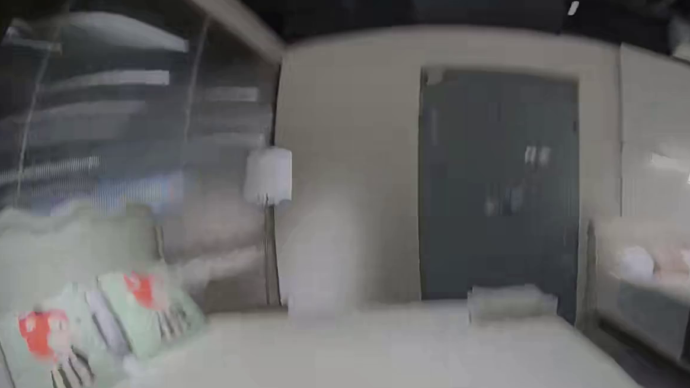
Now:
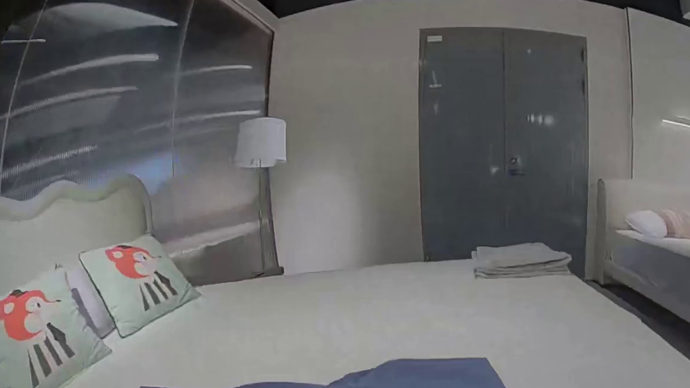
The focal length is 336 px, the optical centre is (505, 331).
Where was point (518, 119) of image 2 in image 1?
[514, 158]
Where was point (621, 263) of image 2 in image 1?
[609, 303]
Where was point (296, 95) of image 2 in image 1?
[301, 124]
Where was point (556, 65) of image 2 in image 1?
[550, 103]
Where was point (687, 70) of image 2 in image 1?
[676, 107]
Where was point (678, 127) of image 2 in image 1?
[666, 164]
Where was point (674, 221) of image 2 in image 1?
[661, 257]
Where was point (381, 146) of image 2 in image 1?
[381, 181]
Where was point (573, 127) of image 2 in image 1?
[565, 167]
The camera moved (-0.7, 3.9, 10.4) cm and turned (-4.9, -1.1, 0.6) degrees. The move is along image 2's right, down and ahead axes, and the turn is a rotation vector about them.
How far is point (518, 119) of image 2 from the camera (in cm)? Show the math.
Same point in image 1: (514, 158)
Lens distortion: too large to triangulate
Depth ≈ 247.0 cm
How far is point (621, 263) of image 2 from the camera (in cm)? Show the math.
Same point in image 1: (609, 303)
Lens distortion: small
With the camera's turn undone = (609, 303) rotated by (4.9, 1.1, -0.6) degrees = (617, 272)
Shift in y = 272 − 263 = 9 px, too small to triangulate
Depth ≈ 254.9 cm
